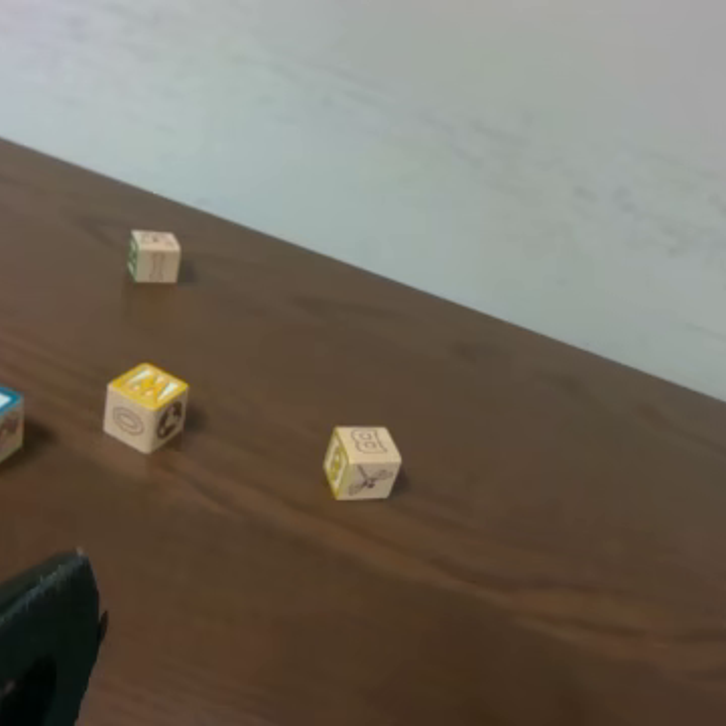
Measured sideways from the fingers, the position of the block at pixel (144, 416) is 13.4 cm to the left.
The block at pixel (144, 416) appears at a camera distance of 33.1 cm.
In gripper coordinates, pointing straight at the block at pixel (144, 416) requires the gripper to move down.
